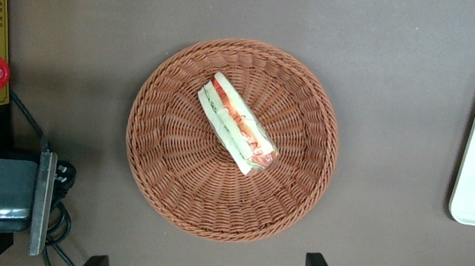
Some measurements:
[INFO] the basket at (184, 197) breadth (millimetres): 291
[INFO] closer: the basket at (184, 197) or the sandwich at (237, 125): sandwich
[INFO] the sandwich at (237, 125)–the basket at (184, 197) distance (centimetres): 17.2
